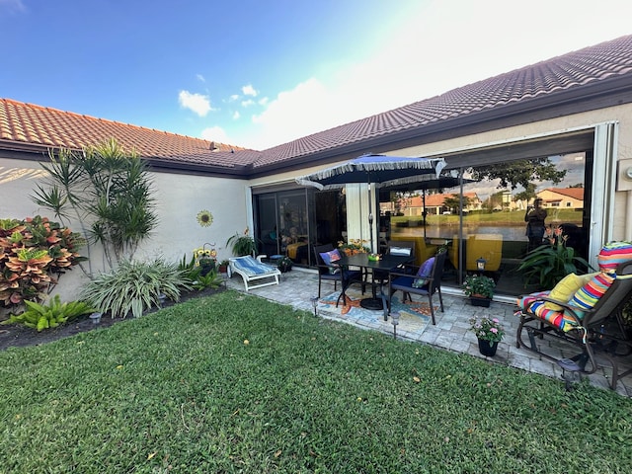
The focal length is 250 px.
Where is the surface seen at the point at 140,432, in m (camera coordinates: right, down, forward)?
(-1.46, 1.62, 2.08)

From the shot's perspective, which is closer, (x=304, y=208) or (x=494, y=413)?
(x=494, y=413)

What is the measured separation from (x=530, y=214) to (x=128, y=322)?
300 inches

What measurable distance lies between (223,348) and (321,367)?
1406mm

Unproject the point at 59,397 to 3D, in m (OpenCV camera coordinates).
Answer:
(-2.58, 1.62, 2.51)

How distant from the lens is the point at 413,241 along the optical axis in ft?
18.7

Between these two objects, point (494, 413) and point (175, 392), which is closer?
point (494, 413)

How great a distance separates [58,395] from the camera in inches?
100

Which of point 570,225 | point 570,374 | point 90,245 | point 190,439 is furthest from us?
point 90,245

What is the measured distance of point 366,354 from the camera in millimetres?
3080

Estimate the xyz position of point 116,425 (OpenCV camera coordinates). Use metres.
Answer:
(-1.72, 1.62, 2.14)

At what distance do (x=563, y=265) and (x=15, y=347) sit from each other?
8261 mm

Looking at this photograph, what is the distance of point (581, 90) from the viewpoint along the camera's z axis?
3.61m

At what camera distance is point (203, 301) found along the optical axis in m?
5.31

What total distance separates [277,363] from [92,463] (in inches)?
64.6

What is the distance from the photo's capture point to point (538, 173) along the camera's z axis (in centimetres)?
438

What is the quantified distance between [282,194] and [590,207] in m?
6.93

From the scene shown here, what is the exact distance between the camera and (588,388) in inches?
92.7

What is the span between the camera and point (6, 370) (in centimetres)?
301

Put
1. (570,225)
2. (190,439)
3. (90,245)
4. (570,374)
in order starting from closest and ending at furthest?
(190,439) < (570,374) < (570,225) < (90,245)

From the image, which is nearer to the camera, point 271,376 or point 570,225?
point 271,376

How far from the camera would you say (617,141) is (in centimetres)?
350

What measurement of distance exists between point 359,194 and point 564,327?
4.46 m
